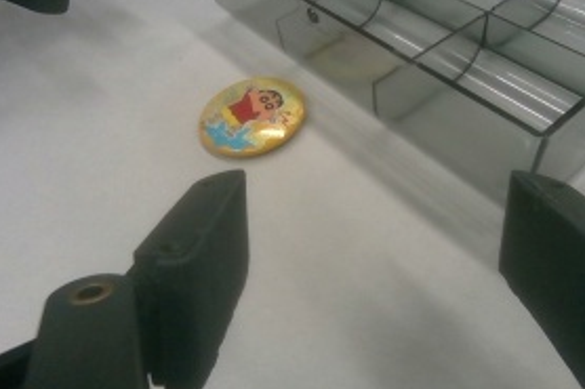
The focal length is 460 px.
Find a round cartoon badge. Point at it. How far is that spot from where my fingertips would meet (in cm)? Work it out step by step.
Where the fingertips would meet: at (372, 197), depth ≈ 11.2 cm
Round cartoon badge: at (253, 114), depth ≈ 18.1 cm
Ahead = object depth - fingertip depth = 18.1 - 11.2 = 6.9 cm
Right of the fingertips ≈ -4.1 cm
Down from the fingertips ≈ -2.9 cm
Distance = √(ahead² + right² + down²) = √(6.9² + (-4.1)² + (-2.9)²) = 8.5 cm
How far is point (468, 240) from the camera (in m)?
0.145
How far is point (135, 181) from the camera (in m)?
0.174
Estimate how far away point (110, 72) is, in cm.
22.1
